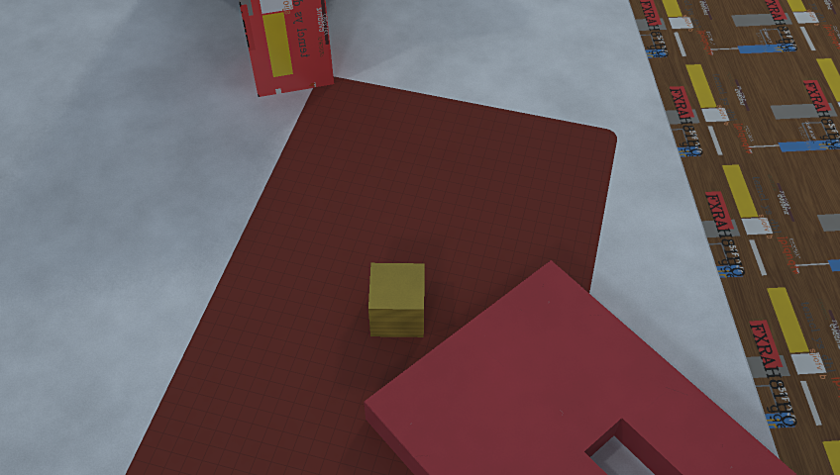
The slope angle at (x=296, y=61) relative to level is 90°.
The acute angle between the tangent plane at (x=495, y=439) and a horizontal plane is 0°.
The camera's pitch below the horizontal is 54°.
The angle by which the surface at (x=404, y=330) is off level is 90°.
